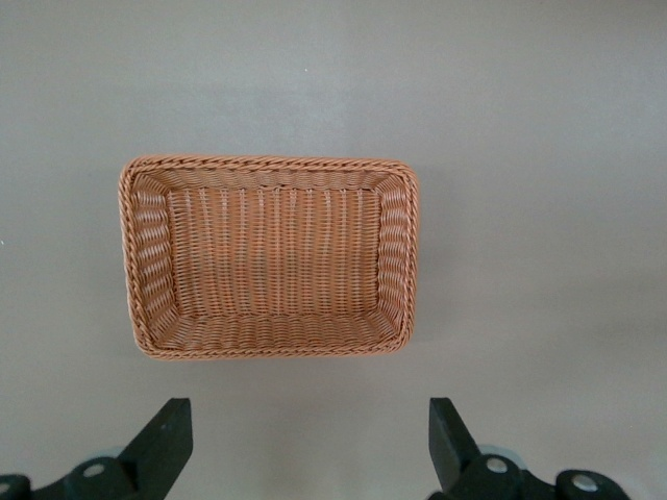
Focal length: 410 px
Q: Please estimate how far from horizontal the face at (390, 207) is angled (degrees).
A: 65
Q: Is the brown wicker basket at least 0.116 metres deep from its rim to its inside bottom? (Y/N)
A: N
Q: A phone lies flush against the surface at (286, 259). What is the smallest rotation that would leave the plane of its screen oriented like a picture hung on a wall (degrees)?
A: 89
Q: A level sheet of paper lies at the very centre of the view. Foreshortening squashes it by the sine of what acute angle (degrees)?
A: 78
